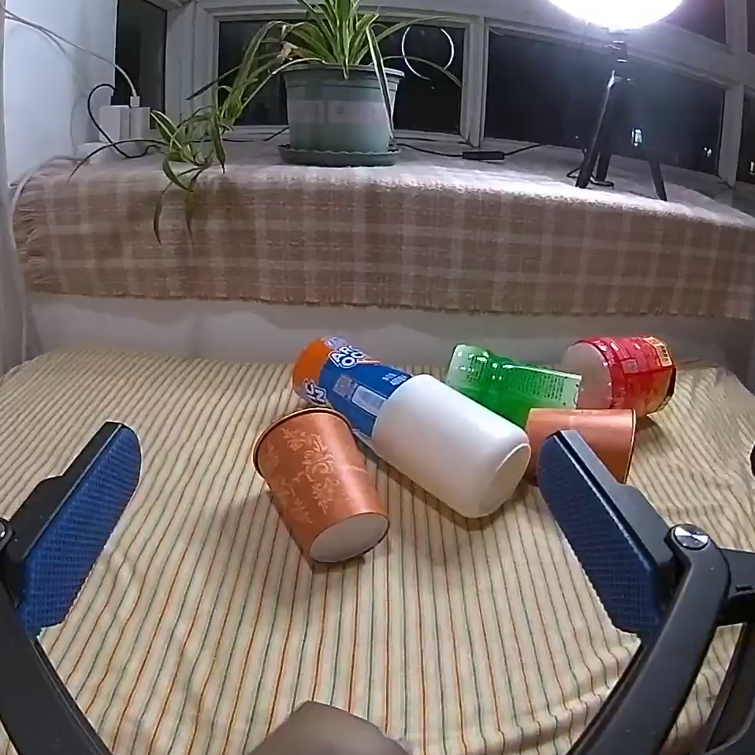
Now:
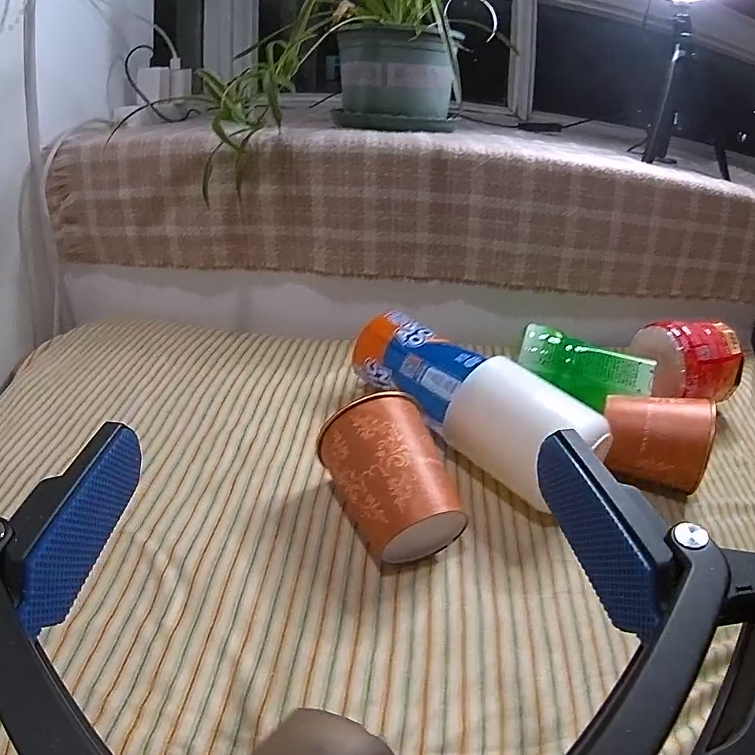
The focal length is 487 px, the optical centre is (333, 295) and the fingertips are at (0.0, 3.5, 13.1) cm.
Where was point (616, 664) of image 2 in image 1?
[538, 657]
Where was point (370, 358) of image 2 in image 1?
[307, 378]
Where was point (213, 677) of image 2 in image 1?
[162, 661]
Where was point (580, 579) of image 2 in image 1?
[504, 578]
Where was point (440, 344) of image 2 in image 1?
[371, 365]
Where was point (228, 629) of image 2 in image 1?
[175, 619]
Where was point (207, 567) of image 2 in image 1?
[157, 565]
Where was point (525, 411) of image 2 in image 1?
[450, 425]
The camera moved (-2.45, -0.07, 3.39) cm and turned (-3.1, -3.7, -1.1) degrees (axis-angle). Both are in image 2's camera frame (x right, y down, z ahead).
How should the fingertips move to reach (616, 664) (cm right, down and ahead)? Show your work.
Same point in image 1: (538, 657)
Lens distortion: too large to triangulate
Estimated depth: about 16.3 cm
Right of the camera: about 14.6 cm
Down from the camera: about 19.1 cm
Offset = (right, down, depth) - fingertips = (14.6, 19.1, 16.3) - (0.0, 3.5, 13.1) = (14.6, 15.6, 3.2) cm
Between the fingers? no
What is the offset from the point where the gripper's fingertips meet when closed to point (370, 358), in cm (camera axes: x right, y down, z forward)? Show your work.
Same point in image 1: (307, 378)
Lens distortion: small
Corrected for the turn = (307, 378) rotated by (3.1, 3.7, 1.1) degrees = (337, 351)
Disparity in x = 337 - 370 = -33 px
Pixels from centre = 337 - 333 = 4 px
Depth = (focal length * move right - pixels from centre * move ahead) / disparity = (487 * (-2.45) - 4 * 3.39) / (-33) = (-1193.15 - 13.56) / (-33) = -1206.71 / (-33) = 36.6 cm
Right of the camera = (x - centre x) * depth / focal length = (370 - 333) * 36.6 / 487 = 2.8 cm
Down from the camera = (y - centre y) * depth / focal length = (358 - 295) * 36.6 / 487 = 4.7 cm
Offset = (right, down, depth) - fingertips = (2.8, 4.7, 36.6) - (0.0, 3.5, 13.1) = (2.8, 1.2, 23.5) cm
Between the fingers? no
